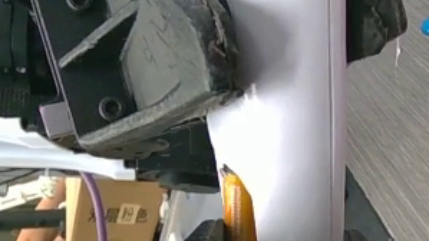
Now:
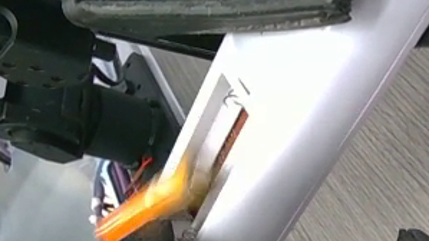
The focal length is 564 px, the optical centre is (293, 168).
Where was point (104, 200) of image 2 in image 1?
hidden
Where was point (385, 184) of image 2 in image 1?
out of view
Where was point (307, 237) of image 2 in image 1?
out of view
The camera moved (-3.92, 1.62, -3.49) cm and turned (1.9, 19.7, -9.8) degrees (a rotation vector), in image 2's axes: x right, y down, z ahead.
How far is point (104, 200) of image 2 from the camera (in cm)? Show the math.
Same point in image 1: hidden, so can't triangulate
Depth ≈ 55.5 cm
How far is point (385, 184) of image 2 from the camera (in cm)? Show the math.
Same point in image 1: out of view, so can't triangulate
Depth ≈ 33.3 cm
